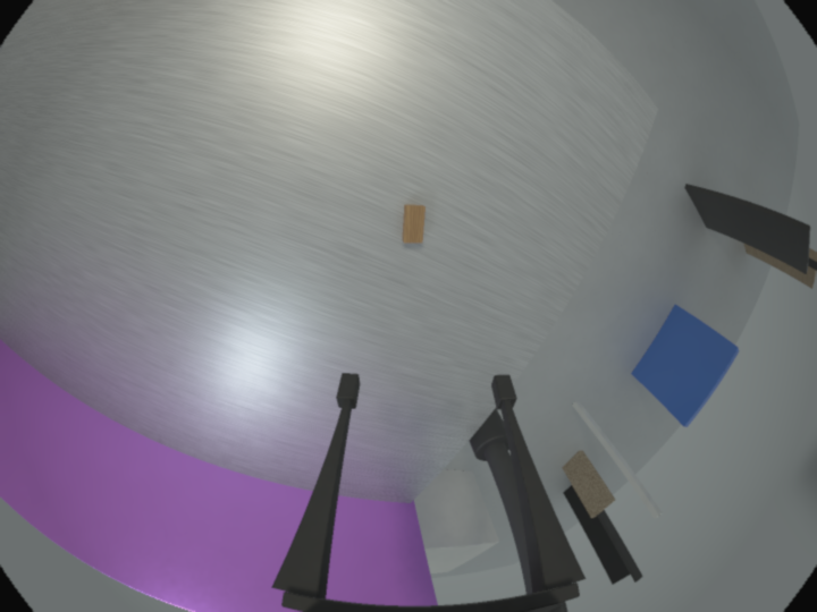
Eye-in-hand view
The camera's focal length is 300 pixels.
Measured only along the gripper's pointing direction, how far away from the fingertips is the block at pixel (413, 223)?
238 mm ahead.

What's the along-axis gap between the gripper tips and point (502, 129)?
Around 289 mm forward.

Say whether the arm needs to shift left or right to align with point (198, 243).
Point (198, 243)? left.

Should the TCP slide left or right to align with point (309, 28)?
Left for point (309, 28).

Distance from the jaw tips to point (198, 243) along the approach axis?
Estimated 203 mm.

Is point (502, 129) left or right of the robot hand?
That's right.

